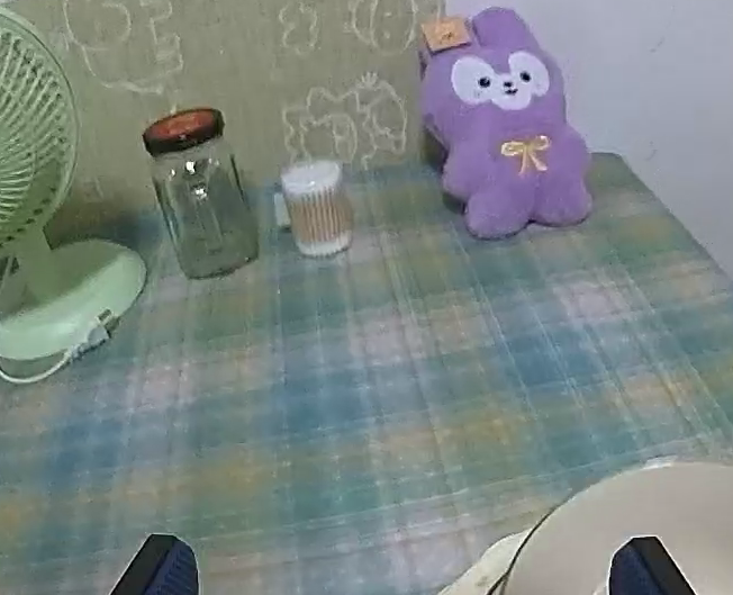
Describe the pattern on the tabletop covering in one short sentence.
It has a plaid pattern in blue, green, yellow and white.
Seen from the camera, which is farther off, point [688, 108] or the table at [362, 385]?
Point [688, 108].
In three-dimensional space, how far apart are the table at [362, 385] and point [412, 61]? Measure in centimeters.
35.8 cm.
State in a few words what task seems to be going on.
Picking or placing tabletop items
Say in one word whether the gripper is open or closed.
Open
